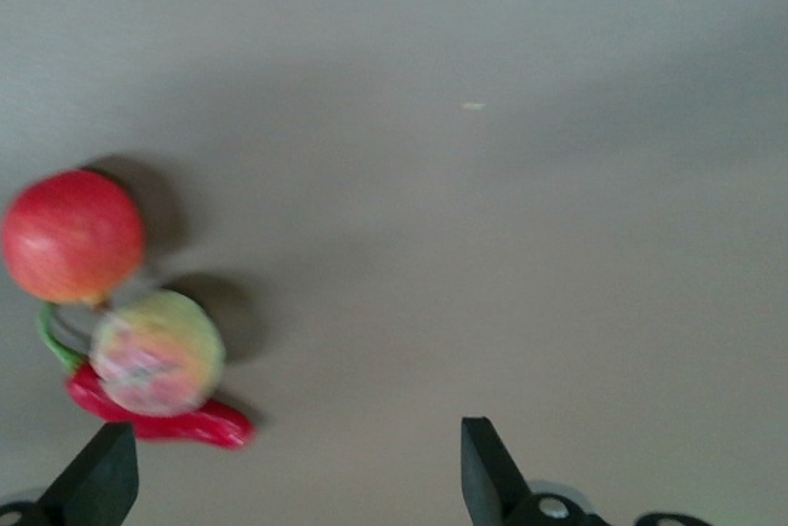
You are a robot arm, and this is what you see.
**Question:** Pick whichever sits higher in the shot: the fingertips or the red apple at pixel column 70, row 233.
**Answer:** The red apple at pixel column 70, row 233 is higher in the shot.

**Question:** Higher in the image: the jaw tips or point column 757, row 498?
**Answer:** In the image, the jaw tips appear higher than point column 757, row 498.

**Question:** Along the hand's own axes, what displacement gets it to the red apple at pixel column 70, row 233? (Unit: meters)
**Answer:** You'd move 0.131 m to the left, 0.042 m up and 0.141 m forward.

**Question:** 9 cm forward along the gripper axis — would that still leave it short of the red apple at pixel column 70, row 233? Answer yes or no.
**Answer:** Yes.

